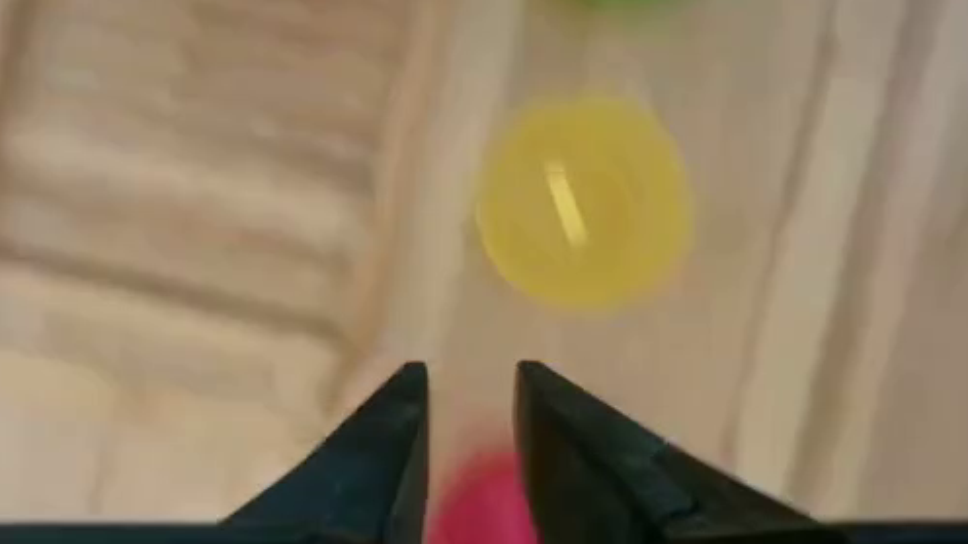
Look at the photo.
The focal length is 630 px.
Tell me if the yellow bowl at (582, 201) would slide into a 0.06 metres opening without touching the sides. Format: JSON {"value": false}
